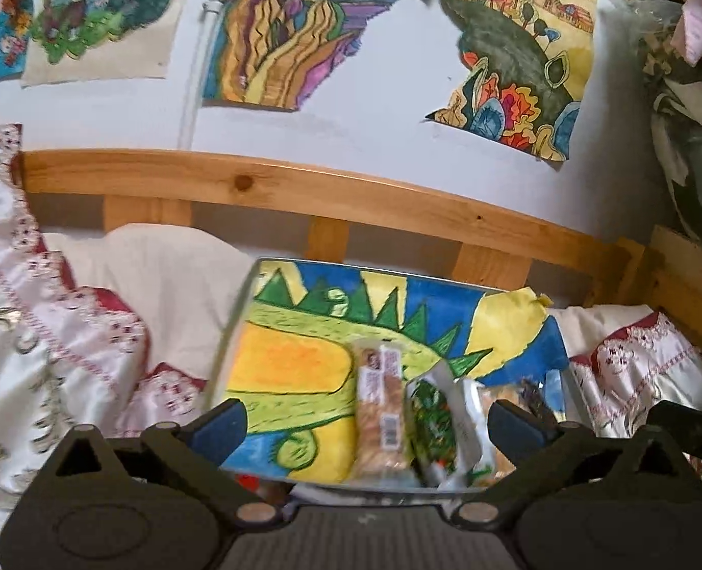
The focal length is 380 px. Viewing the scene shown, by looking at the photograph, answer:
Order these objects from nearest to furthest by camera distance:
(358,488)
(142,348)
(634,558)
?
(634,558) < (358,488) < (142,348)

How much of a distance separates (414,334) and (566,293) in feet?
1.006

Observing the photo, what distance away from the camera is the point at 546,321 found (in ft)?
1.340

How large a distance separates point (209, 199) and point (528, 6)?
20.05 inches

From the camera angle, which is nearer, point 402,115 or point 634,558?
point 634,558

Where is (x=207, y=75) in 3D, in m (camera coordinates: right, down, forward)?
(-0.180, -0.263, 0.395)

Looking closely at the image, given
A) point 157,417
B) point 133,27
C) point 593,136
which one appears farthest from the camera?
point 593,136

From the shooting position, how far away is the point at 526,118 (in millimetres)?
468

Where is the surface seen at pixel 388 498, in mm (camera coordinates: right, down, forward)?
(26, 152, 239)

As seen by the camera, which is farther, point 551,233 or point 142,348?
point 551,233

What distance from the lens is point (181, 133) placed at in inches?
16.59

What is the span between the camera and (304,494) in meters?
0.224

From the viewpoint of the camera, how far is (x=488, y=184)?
19.84 inches

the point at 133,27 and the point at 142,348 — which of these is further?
the point at 133,27

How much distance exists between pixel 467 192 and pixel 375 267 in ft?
0.572

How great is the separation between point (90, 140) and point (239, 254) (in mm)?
282

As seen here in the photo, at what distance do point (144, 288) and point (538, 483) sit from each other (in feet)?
1.250

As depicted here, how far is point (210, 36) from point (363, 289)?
374 millimetres

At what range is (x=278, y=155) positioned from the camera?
0.454 meters

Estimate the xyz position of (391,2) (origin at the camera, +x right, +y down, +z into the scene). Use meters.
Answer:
(0.046, -0.365, 0.384)

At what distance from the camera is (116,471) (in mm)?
62

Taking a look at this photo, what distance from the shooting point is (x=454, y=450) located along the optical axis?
0.256m

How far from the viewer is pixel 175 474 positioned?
0.223 ft
